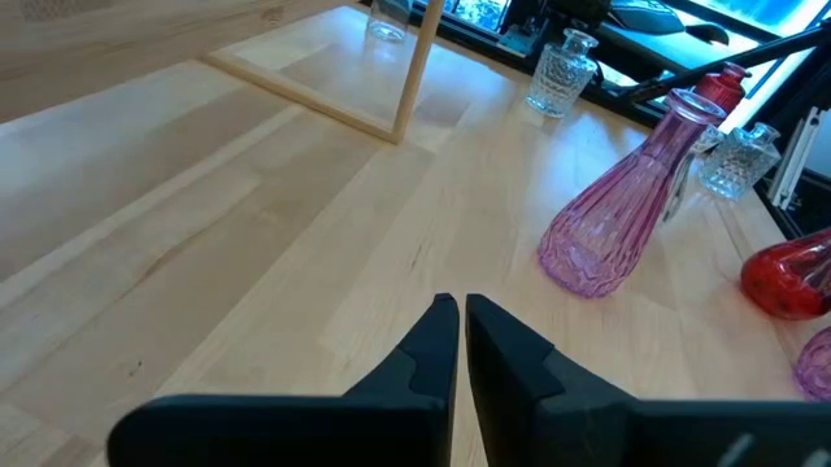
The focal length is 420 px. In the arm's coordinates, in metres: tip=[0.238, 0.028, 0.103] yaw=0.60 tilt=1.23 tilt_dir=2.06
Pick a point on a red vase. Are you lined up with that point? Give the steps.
Red vase: pixel (786, 273)
Going straight down, the gripper lands: below the image
Gap right in the image: about 0.346 m
Gap up in the image: about 0.185 m
Image right, in the arm's axes = (cos(yaw), sin(yaw)) = (cos(0.60), sin(0.60)) = (0.825, 0.565)
Image up, in the arm's axes = (-sin(yaw), cos(yaw)) = (-0.565, 0.825)
Move = gap right * image right + gap up * image up = 0.346 * (0.825, 0.565) + 0.185 * (-0.565, 0.825) = (0.181, 0.348) m
Target = tip + move = (0.238, 0.028) + (0.181, 0.348) = (0.419, 0.376) m
Length of the move = sqrt(0.181^2 + 0.348^2) = 0.392 m
Lined up (within 0.02 m)? 0.392 >= 0.02, so no
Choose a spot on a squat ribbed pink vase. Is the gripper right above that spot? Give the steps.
Squat ribbed pink vase: pixel (592, 244)
Going straight down, the gripper lands: below the image
Gap right in the image: about 0.141 m
Gap up in the image: about 0.153 m
Image right, in the arm's axes = (cos(yaw), sin(yaw)) = (cos(0.60), sin(0.60)) = (0.825, 0.565)
Image up, in the arm's axes = (-sin(yaw), cos(yaw)) = (-0.565, 0.825)
Move = gap right * image right + gap up * image up = 0.141 * (0.825, 0.565) + 0.153 * (-0.565, 0.825) = (0.030, 0.206) m
Target = tip + move = (0.238, 0.028) + (0.030, 0.206) = (0.268, 0.234) m
Length of the move = sqrt(0.030^2 + 0.206^2) = 0.208 m
Lined up (within 0.02 m)? 0.208 >= 0.02, so no
